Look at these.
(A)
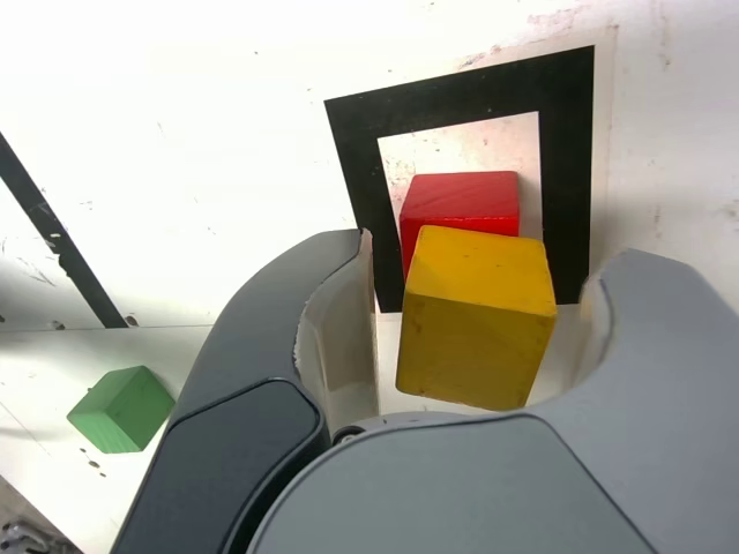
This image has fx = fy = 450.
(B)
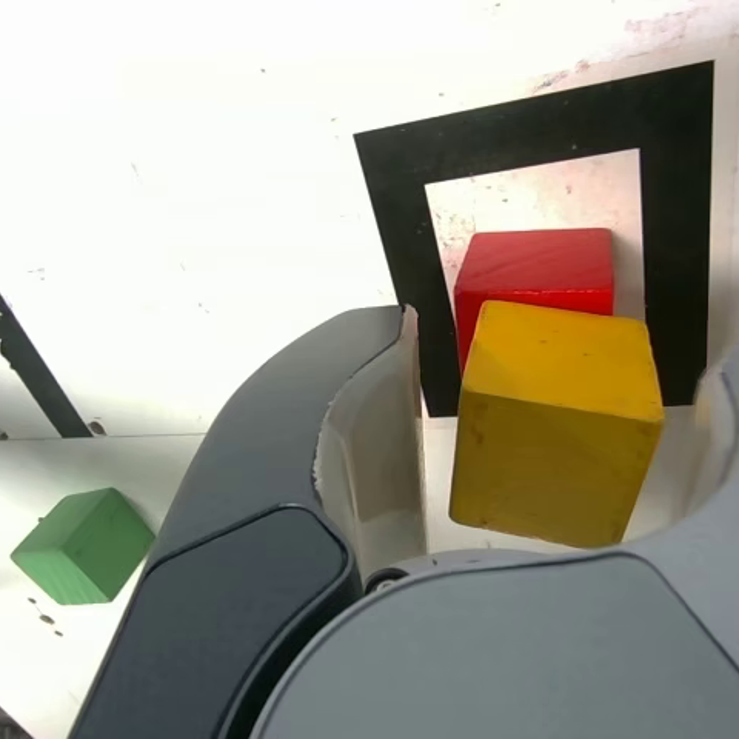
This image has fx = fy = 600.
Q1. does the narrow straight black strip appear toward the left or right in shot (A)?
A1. left

